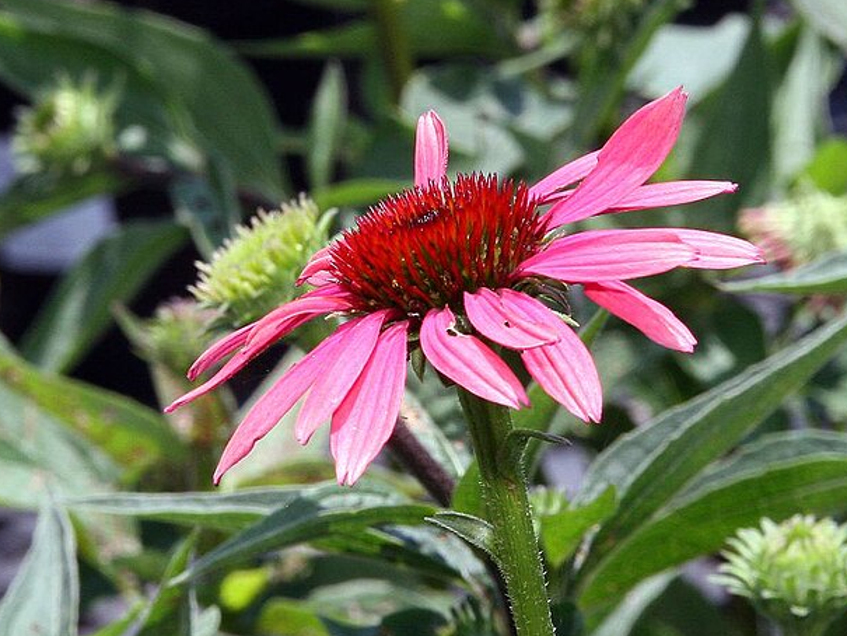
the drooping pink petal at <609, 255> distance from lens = 34.0 centimetres.
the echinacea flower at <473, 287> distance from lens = 35.6 centimetres.
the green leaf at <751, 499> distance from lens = 43.3 centimetres.
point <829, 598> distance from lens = 40.6 centimetres.
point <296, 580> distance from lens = 57.6 centimetres.
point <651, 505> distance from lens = 42.4 centimetres.
